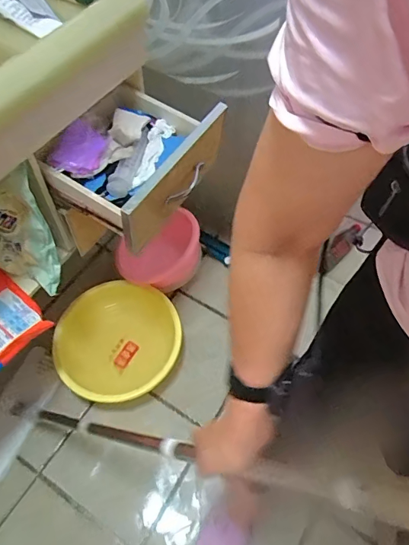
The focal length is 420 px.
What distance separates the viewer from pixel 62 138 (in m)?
0.782

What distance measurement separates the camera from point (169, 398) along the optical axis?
114.1 cm

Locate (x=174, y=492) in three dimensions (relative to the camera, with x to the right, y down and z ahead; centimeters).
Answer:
(-6.9, 50.6, 103.6)

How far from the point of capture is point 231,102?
93.9cm

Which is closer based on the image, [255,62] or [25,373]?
[255,62]

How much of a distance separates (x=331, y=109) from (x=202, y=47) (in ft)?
2.591

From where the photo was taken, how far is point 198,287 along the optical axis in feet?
4.367

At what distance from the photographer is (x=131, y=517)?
1017mm

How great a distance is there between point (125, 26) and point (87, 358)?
2.710 feet

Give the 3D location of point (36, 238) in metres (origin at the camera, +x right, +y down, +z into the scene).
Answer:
(-0.324, -0.068, 0.817)

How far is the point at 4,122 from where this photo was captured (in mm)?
596

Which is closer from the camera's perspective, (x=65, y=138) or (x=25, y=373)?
(x=65, y=138)

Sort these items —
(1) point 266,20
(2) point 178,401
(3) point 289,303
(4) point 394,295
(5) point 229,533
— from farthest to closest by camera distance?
1. (2) point 178,401
2. (5) point 229,533
3. (1) point 266,20
4. (4) point 394,295
5. (3) point 289,303

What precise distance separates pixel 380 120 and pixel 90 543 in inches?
42.88

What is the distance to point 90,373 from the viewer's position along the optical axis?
1.159 m

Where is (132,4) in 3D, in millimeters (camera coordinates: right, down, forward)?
(-122, -450, 676)

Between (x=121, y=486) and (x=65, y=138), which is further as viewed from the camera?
(x=121, y=486)

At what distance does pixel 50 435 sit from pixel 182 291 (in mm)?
510

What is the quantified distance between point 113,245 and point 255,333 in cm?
105.2

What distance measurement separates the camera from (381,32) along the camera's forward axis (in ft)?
0.521

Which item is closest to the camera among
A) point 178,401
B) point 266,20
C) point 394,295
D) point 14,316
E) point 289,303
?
point 289,303

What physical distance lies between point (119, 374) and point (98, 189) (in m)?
0.585

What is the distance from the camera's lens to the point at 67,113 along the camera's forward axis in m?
0.701
